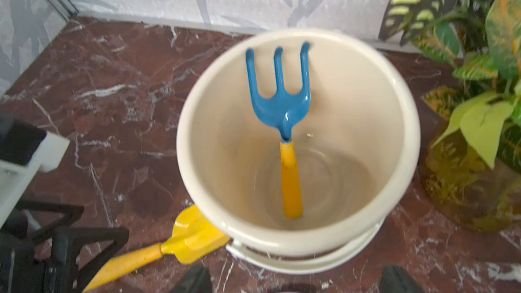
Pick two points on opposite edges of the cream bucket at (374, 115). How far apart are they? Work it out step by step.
Physical span ≈ 20.6 cm
Edge pixels: (204, 214), (399, 74)
Apparent span = √((399 − 204)² + (214 − 74)²) = 240 px
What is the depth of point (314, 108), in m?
0.373
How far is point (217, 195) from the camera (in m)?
0.238
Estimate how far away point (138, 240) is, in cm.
38.0
